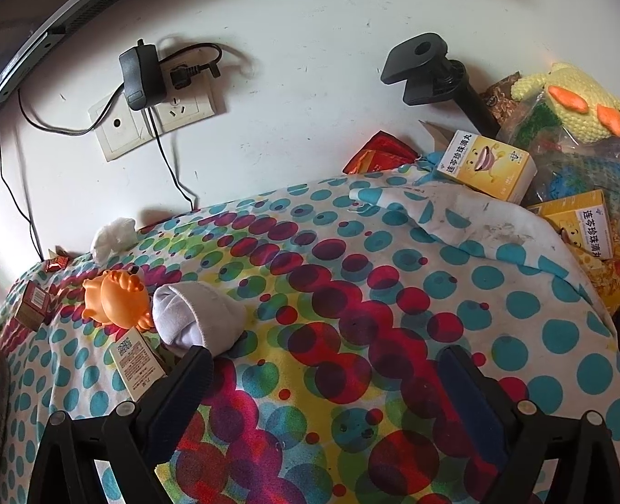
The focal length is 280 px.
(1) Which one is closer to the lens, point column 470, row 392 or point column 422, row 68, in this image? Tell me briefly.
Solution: Going with point column 470, row 392.
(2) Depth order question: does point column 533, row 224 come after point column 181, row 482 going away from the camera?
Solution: yes
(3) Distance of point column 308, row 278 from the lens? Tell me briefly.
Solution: 21.4 cm, roughly.
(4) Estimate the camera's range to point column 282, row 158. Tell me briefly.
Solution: Roughly 33.5 cm from the viewpoint.
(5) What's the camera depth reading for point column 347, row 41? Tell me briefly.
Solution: Approximately 25.1 cm.
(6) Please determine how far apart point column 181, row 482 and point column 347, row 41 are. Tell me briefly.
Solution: roughly 40.8 cm
